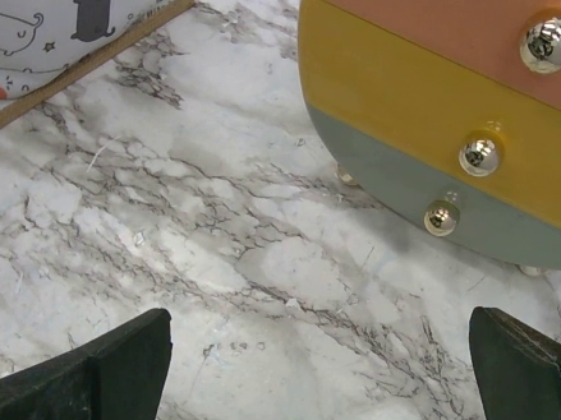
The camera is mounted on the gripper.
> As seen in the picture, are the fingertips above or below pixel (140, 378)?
above
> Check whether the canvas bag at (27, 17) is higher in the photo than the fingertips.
yes
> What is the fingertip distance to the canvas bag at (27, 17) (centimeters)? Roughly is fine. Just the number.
35
